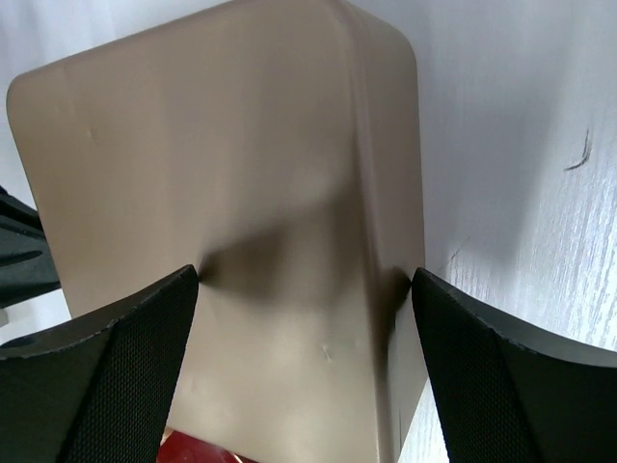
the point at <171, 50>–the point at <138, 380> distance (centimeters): 10
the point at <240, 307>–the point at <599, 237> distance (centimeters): 14
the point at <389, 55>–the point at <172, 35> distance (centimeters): 7
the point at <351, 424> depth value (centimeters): 14
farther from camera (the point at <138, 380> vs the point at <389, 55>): point at <389, 55>
